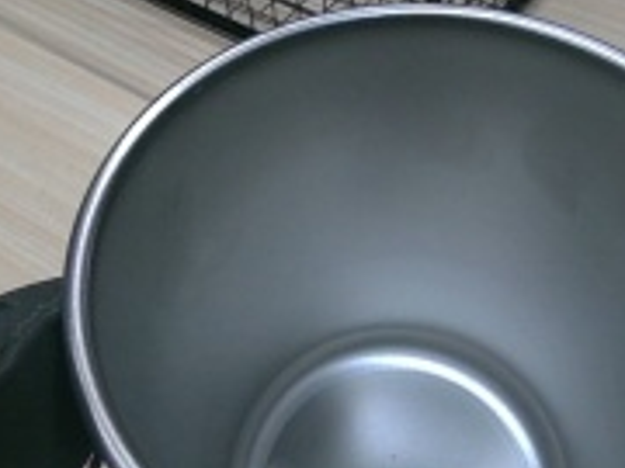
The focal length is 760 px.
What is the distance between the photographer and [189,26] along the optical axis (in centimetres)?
35.6

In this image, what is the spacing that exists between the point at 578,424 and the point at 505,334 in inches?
0.79

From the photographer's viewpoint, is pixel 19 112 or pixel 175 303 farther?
pixel 19 112

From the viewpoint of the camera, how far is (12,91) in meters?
0.335

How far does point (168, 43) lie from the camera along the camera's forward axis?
1.144ft

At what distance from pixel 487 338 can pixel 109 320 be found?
68 mm

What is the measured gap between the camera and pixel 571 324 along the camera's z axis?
117 mm

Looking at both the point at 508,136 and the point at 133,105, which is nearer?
the point at 508,136

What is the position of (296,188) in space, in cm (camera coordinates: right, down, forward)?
(-0.2, -0.7, 11.7)

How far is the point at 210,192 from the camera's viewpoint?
4.24 inches

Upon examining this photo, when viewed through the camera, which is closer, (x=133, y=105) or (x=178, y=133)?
(x=178, y=133)

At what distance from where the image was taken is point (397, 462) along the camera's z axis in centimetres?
12.5

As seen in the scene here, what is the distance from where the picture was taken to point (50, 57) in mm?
347

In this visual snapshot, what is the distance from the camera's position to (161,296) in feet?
0.339

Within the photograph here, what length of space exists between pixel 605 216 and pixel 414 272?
35 millimetres

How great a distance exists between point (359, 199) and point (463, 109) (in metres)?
0.022

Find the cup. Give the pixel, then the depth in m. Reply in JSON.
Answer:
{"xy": [446, 327], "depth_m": 0.134}

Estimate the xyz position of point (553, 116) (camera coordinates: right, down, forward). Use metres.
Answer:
(0.035, -0.017, 0.107)
